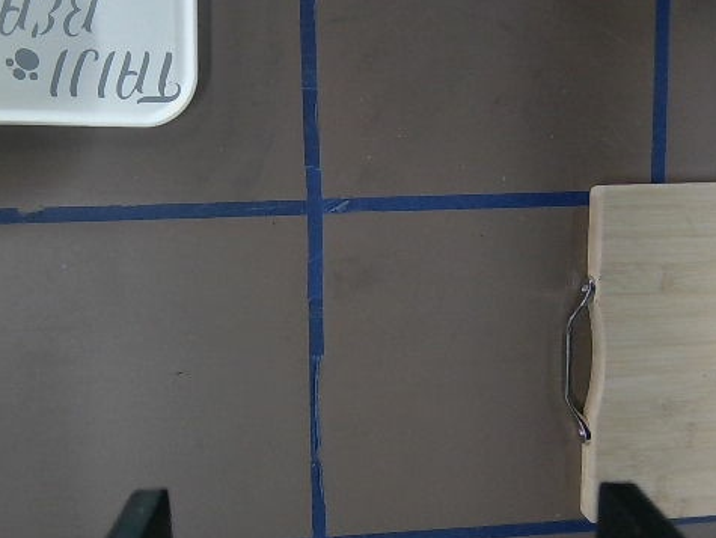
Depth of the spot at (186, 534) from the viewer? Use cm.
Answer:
48.5
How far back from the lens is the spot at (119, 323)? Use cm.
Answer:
45.6
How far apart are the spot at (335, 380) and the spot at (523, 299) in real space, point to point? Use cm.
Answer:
14.1
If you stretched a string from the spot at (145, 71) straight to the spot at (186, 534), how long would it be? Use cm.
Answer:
31.2
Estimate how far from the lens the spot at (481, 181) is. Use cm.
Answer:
47.2
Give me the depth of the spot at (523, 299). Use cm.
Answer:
48.8
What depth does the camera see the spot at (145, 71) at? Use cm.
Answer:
43.3
